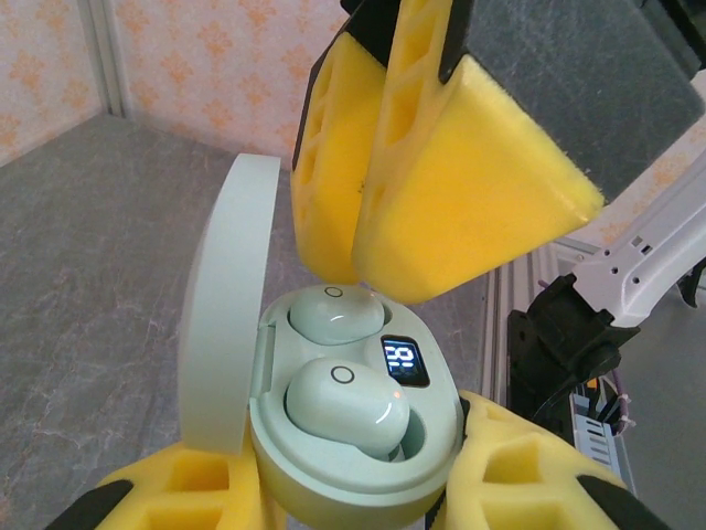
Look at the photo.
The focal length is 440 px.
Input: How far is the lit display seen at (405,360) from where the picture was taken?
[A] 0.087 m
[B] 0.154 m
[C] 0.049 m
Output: A
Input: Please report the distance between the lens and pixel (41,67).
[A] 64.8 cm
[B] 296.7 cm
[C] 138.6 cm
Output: A
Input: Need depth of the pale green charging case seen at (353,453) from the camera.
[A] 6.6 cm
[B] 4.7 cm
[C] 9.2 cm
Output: A
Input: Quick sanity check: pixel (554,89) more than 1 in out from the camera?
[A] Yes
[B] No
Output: A
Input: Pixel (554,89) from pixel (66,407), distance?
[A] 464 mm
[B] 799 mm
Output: A
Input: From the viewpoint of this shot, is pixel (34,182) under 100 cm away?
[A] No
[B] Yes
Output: B
